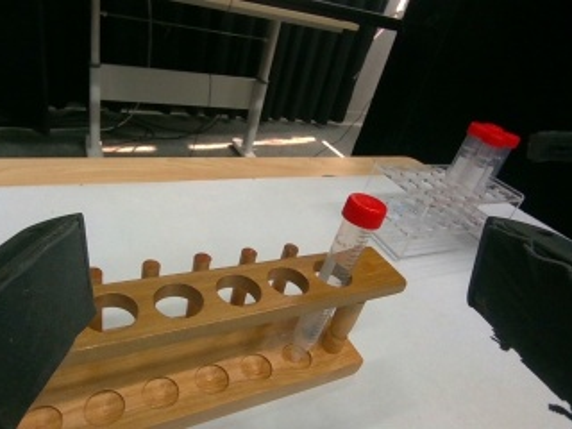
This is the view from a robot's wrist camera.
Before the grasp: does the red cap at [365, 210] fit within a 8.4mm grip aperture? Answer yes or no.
No
